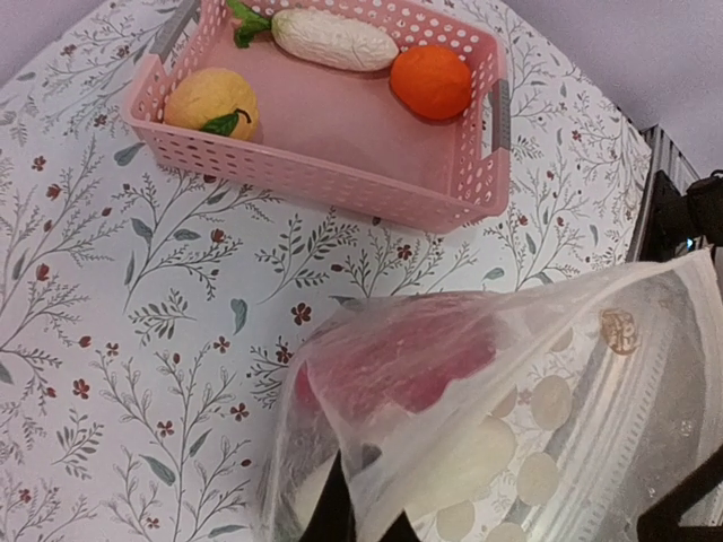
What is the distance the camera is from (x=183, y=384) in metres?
0.27

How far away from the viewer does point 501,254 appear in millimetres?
361

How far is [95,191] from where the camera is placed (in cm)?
28.0

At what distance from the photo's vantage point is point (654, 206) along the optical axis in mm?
447

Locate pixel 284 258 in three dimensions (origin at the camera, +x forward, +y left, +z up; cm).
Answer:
(31.0, 6.0, 0.7)

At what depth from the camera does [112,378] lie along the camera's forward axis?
0.836 feet

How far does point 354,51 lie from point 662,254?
1.595 ft

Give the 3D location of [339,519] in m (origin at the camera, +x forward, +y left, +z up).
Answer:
(0.062, 0.003, -0.048)

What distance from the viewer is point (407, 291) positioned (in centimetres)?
32.9

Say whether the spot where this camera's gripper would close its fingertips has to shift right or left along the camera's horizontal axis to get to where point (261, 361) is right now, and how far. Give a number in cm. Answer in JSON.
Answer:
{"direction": "left", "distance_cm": 7.6}

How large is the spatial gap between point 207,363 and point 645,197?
23.39 inches

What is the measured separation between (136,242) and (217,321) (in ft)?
0.32

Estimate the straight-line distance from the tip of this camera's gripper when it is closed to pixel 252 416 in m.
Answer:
0.21

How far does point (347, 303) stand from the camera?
31.4cm

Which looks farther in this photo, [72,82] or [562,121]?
[562,121]

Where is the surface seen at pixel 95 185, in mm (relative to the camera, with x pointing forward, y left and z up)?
(281, 232, 71)

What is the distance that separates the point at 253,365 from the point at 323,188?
0.483ft

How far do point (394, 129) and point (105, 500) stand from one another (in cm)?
42.7

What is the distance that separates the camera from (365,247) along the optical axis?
329 mm

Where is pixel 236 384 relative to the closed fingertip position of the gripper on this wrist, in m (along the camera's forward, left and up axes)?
(0.186, 0.094, -0.040)

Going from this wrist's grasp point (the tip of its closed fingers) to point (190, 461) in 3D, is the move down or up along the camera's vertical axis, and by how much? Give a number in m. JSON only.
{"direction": "down", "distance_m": 0.101}

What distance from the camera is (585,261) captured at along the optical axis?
1.280 feet

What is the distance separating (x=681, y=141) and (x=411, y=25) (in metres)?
0.57

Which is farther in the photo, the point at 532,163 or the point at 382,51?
the point at 532,163

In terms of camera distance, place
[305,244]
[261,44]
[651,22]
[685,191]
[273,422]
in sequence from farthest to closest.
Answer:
[685,191] > [651,22] > [261,44] > [305,244] > [273,422]

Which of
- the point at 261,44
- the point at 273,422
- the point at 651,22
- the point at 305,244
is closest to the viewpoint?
the point at 273,422

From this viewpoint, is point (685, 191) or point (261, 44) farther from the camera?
point (685, 191)
